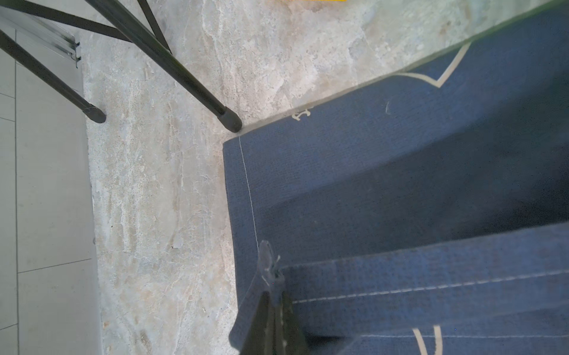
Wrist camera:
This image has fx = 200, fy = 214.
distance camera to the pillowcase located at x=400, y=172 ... 0.150 metres.
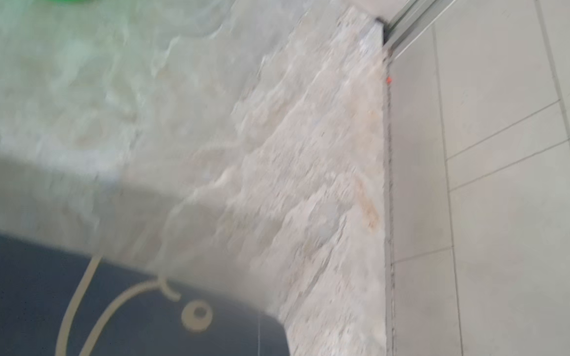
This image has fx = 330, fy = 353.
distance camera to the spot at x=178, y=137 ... 0.284 metres.
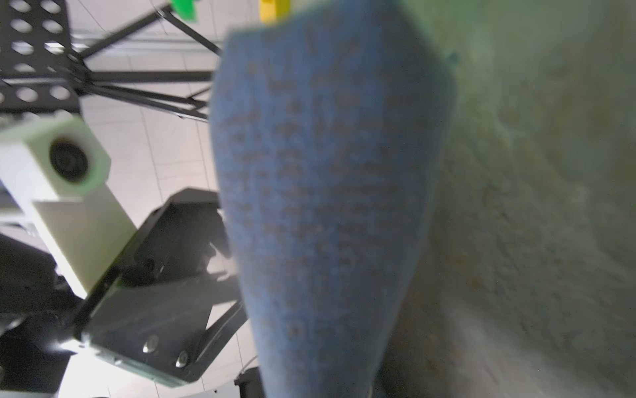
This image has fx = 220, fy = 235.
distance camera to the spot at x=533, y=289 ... 0.069 metres.
